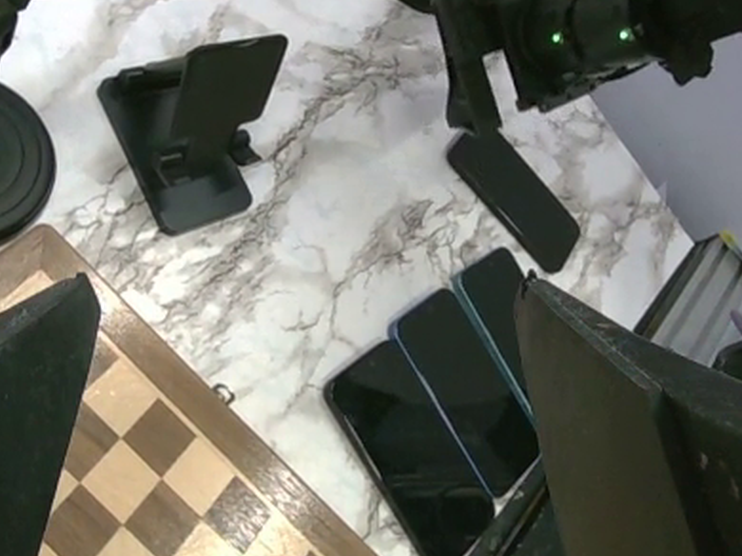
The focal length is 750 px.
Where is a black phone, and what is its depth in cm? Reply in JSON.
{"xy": [438, 337], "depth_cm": 55.2}
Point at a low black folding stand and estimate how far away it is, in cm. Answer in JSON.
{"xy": [198, 124], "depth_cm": 44.4}
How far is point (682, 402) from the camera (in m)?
0.084
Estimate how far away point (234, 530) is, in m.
0.404
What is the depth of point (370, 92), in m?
0.629
